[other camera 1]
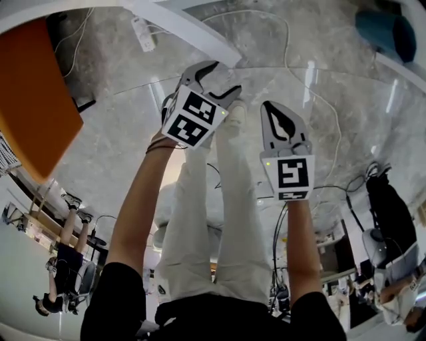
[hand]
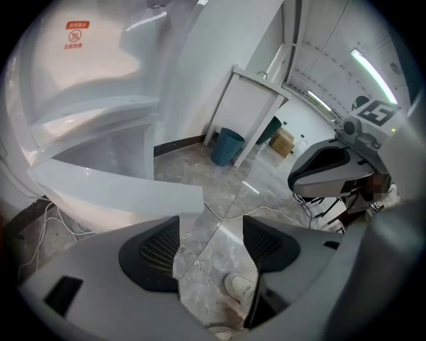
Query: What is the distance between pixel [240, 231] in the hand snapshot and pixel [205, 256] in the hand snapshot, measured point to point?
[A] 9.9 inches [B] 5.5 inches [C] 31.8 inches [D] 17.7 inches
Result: A
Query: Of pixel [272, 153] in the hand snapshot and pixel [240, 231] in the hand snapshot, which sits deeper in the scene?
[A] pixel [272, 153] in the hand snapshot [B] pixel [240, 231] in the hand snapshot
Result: A
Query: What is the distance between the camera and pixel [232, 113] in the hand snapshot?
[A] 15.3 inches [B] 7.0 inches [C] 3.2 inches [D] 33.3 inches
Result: D
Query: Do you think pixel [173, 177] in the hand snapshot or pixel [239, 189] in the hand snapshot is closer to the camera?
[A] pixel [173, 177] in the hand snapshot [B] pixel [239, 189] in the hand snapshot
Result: A
